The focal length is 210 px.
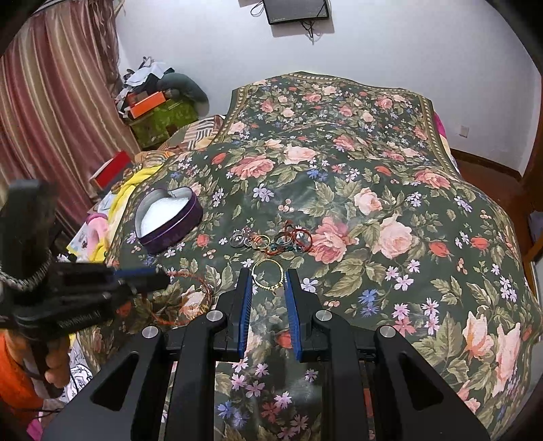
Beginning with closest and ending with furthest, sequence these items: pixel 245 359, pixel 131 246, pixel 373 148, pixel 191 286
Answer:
pixel 245 359 → pixel 191 286 → pixel 131 246 → pixel 373 148

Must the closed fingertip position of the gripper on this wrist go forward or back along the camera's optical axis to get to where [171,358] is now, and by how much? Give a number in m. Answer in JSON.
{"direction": "back", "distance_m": 0.067}

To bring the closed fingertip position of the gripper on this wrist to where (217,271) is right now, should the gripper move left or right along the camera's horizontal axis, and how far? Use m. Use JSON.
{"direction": "left", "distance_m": 0.052}

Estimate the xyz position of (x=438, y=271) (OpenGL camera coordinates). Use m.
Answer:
(0.134, -0.036, -0.117)

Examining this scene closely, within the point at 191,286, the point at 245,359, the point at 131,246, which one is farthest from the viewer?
the point at 131,246

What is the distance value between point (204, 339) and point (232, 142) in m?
0.385

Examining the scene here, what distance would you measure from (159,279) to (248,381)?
117 mm

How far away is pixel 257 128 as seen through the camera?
1.872ft

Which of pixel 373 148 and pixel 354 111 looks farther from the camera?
pixel 354 111

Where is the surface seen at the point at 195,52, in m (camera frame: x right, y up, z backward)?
(-0.549, 1.376, -1.186)

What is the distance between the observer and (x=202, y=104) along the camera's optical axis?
1597 millimetres

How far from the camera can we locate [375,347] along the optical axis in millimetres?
60

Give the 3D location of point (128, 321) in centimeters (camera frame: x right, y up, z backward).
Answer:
(-15.5, -11.0, -18.3)

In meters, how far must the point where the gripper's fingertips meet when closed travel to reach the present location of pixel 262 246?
0.108

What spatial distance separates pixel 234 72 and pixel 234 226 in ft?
5.161

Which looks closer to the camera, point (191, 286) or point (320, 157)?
point (191, 286)

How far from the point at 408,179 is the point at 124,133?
1974mm

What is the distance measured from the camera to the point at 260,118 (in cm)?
59.1

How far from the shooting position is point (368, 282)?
0.156 metres

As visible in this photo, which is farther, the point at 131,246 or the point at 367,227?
the point at 131,246

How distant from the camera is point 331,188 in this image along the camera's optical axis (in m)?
0.245

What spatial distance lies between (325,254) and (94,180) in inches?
49.85

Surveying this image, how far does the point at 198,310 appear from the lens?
188mm

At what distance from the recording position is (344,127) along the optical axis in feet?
1.442

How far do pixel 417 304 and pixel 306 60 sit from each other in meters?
1.538

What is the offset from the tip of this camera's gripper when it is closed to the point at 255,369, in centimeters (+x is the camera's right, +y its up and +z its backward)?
(-0.9, -8.1, -1.1)

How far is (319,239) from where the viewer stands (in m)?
0.224
